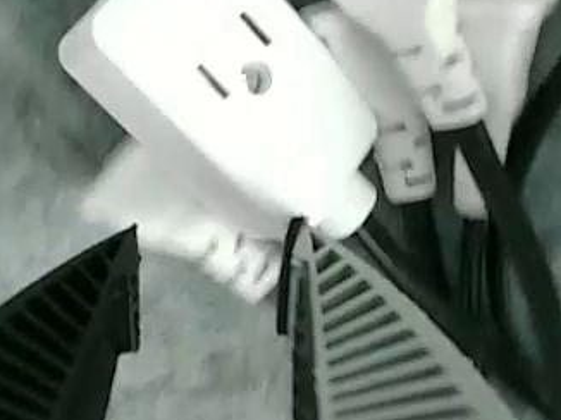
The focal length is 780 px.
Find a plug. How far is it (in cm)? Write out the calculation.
Location: (195, 52)
Endpoints: (172, 167), (309, 33)
Apparent size = √((309 − 172)² + (167 − 33)²) = 192 px
True size ≈ 3.2 cm
Depth = focal length × true size / apparent size = 780 × 3.2 / 192 = 13.0 cm
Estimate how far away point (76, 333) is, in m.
0.108
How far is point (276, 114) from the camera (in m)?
0.127
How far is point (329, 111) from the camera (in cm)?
13.2
